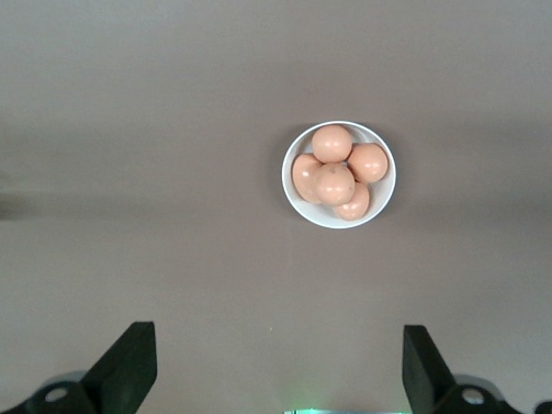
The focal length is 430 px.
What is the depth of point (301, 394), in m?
0.611
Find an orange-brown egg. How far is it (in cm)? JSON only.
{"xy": [368, 161], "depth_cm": 43.6}
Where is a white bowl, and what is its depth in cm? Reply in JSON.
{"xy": [322, 215], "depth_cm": 47.3}
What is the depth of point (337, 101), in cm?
46.6
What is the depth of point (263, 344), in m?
0.584
